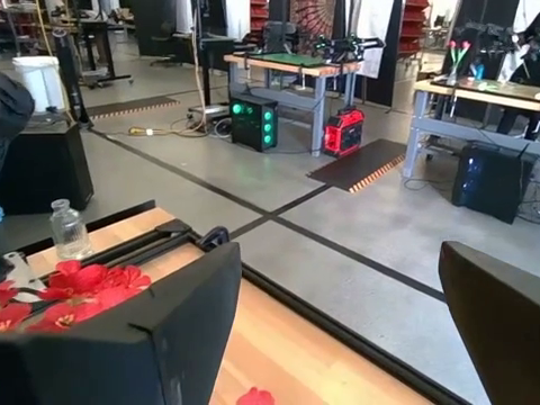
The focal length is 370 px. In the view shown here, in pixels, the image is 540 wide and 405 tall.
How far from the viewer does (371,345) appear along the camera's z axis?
1.853ft

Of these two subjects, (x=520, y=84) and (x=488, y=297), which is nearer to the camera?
(x=488, y=297)

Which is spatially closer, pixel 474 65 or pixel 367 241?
pixel 367 241

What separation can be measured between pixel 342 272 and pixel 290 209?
74.2 centimetres

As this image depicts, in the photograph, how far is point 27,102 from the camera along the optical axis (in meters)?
0.602

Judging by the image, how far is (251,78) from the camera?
12.059ft

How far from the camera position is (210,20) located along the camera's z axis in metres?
3.850

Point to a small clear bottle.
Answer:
(66, 228)

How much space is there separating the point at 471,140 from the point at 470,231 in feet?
2.358

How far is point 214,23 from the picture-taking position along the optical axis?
12.735 feet

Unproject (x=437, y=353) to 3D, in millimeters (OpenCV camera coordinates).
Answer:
(722, 653, 1510)

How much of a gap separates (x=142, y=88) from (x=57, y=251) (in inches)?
202.98

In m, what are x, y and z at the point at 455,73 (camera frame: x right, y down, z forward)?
(1.411, -0.983, 2.637)

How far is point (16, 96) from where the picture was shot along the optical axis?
1.926 feet

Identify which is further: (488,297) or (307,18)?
(307,18)

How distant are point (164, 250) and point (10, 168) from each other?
6.883 feet

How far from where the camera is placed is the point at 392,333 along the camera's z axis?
5.277 feet

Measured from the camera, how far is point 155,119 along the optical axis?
4305 millimetres
